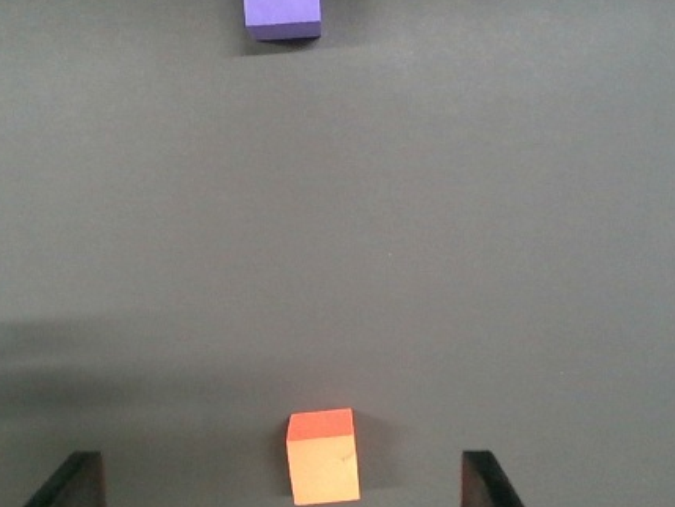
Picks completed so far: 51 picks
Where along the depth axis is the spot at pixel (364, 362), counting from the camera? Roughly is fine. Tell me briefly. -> Its depth is about 59 centimeters.
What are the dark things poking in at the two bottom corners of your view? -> My gripper's fingers
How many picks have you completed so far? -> 51 picks
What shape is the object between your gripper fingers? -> A rectangular block
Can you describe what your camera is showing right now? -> I'm looking down at a plain grey surface with two blocks on it. A purple one is partly cut off at the top edge, and an orange one sits near the bottom. The dark tips of my gripper show at the lower left and lower right, and soft shadows fall across the left side.
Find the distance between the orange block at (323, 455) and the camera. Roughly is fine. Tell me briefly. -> 54 centimeters, roughly.
